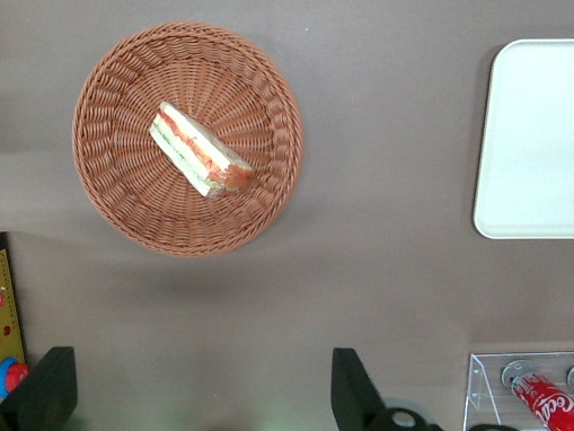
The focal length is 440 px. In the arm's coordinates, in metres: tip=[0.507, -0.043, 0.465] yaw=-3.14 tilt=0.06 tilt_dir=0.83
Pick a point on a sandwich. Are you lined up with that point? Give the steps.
Sandwich: pixel (201, 150)
Where the gripper would land: (243, 182)
Offset right in the picture: about -0.045 m
Offset up in the picture: about 0.052 m
Picture right, in the arm's axes = (cos(yaw), sin(yaw)) = (cos(-3.14), sin(-3.14)) = (-1.000, -0.002)
Picture up, in the arm's axes = (-sin(yaw), cos(yaw)) = (0.002, -1.000)
Move = offset right * picture right + offset up * picture up = -0.045 * (-1.000, -0.002) + 0.052 * (0.002, -1.000) = (0.045, -0.052) m
Goal = tip + move = (0.507, -0.043) + (0.045, -0.052) = (0.552, -0.095) m
Length of the move = sqrt(0.045^2 + (-0.052)^2) = 0.069 m
Lined up (within 0.02 m)? 0.069 >= 0.02, so no
